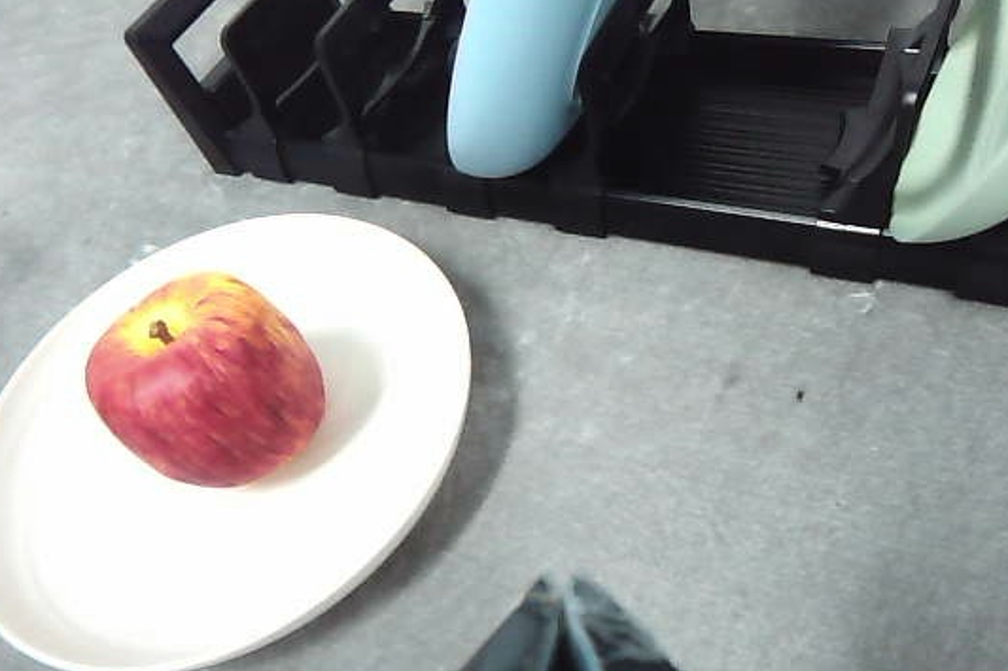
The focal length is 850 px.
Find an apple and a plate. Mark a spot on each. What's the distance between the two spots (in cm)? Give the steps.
Apple: pixel (205, 378), depth ≈ 27.4 cm
Plate: pixel (379, 422), depth ≈ 32.5 cm
Difference across the image ≈ 4.7 cm
Depth difference = 32.5 - 27.4 = 5.1 cm
Total distance = √(difference across the image² + depth difference²) = √(4.7² + 5.1²) = 6.9 cm
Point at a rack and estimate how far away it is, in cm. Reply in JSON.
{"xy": [738, 171], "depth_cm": 35.5}
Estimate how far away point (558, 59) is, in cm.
26.9
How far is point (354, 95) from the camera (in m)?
0.37
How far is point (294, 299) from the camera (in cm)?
37.1
